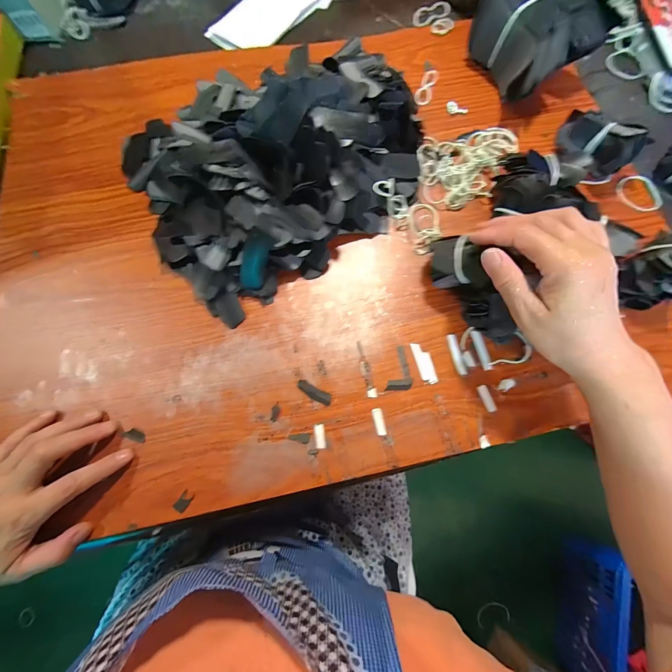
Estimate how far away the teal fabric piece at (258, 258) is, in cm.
32.7
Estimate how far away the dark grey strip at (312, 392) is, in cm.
31.4
